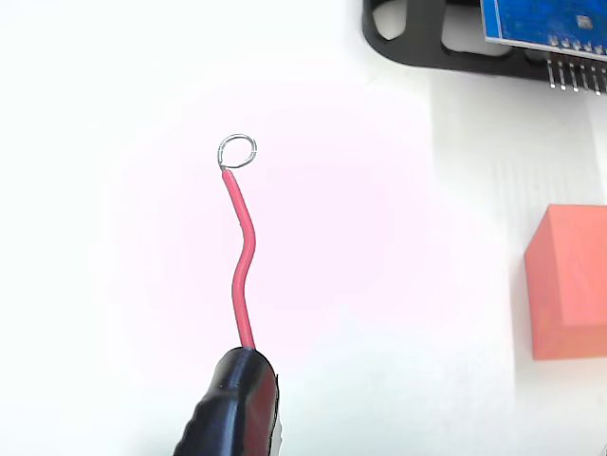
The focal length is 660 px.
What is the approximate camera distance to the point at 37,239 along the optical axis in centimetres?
30.2

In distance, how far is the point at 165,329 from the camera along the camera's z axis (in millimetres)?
279

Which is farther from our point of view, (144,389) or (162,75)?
(162,75)

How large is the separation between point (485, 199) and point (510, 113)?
0.06 metres

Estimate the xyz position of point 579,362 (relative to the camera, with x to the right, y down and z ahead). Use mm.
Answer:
(114, 58, 263)

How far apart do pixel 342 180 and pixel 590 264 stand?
127 millimetres

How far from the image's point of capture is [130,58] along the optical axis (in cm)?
35.8

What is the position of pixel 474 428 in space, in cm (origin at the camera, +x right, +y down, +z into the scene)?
(6.3, 8.2, 25.2)

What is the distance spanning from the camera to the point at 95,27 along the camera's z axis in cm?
37.3

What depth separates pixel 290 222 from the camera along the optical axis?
302 millimetres

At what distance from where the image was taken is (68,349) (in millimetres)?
274

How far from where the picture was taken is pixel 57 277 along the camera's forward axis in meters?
0.29

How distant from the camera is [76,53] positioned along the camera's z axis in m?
0.36

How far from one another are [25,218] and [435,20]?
236 mm

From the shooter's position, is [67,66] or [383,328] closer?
[383,328]

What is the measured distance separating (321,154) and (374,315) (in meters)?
0.09

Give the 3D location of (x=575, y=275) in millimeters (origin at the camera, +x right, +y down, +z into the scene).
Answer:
(98, 17, 234)

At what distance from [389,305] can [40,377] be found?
0.16m

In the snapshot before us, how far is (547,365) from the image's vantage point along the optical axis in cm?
26.4

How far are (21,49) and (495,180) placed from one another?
0.993 ft
